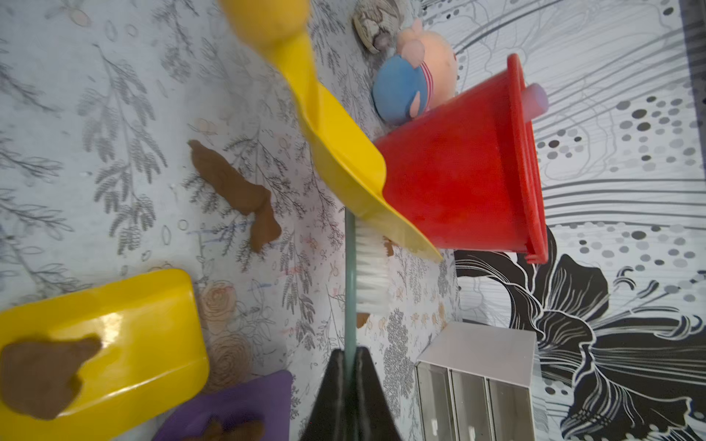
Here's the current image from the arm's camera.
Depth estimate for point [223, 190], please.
7 in.
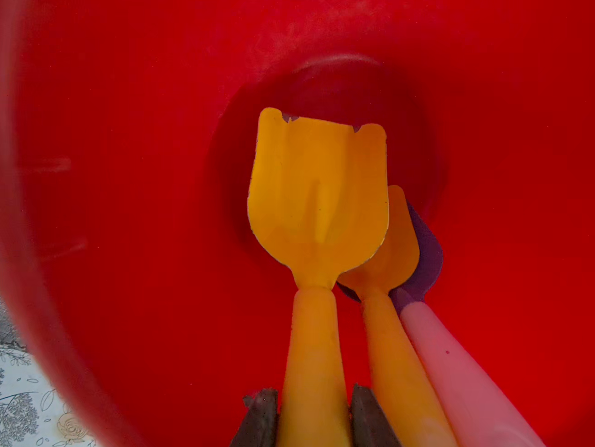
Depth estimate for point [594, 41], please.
4 in.
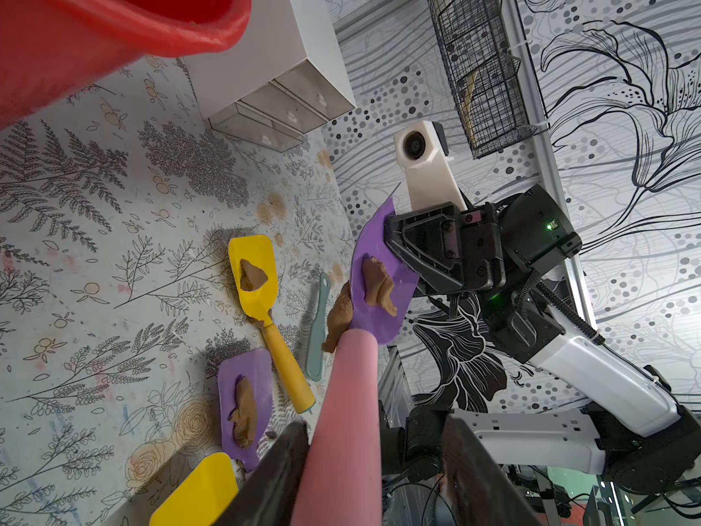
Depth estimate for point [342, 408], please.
4 in.
